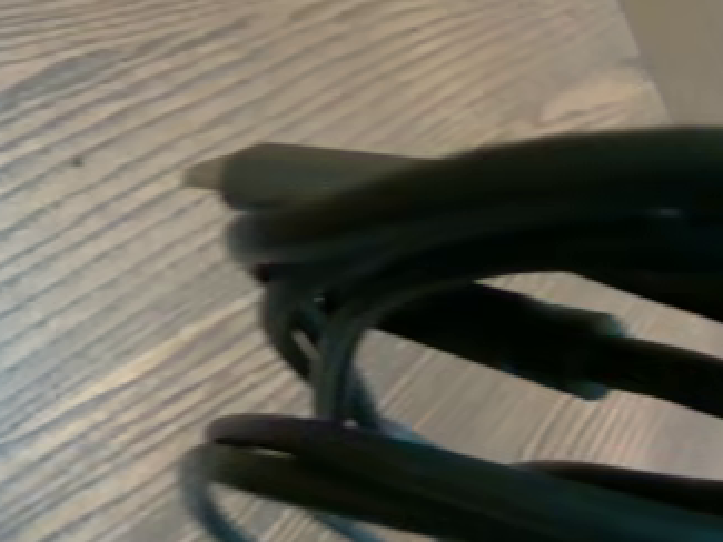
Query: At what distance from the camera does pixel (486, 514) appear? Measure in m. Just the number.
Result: 0.067
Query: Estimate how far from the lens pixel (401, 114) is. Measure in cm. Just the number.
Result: 43.6
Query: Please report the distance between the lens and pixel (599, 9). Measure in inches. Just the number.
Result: 27.6
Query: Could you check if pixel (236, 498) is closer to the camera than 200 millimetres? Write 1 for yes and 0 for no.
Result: 0
